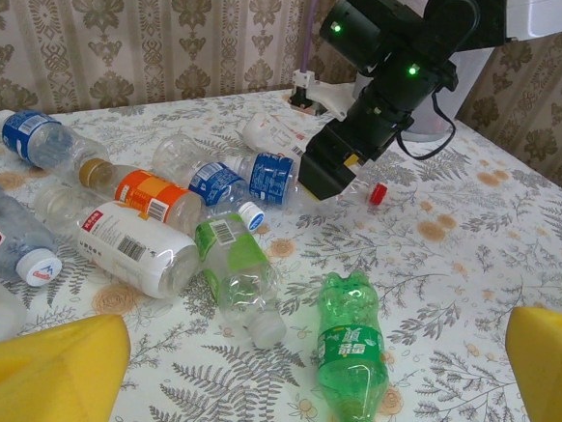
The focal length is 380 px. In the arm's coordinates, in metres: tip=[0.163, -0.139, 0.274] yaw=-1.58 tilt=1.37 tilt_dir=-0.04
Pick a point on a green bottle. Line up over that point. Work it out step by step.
Green bottle: pixel (352, 346)
Going straight down, the gripper lands: below the image
Gap right in the image ≈ 0.071 m
Gap up in the image ≈ 0.116 m
Image right, in the arm's axes = (cos(yaw), sin(yaw)) = (cos(-1.58), sin(-1.58)) = (-0.009, -1.000)
Image up, in the arm's axes = (-sin(yaw), cos(yaw)) = (1.000, -0.009)
Move = gap right × image right + gap up × image up = 0.071 × (-0.009, -1.000) + 0.116 × (1.000, -0.009) = (0.115, -0.072) m
Goal = tip + move = (0.163, -0.139) + (0.115, -0.072) = (0.278, -0.211) m
Distance to move = √(0.115² + (-0.072)²) = 0.136 m
Lined up before moving (within 0.02 m)? 0.136 ≥ 0.02, so no
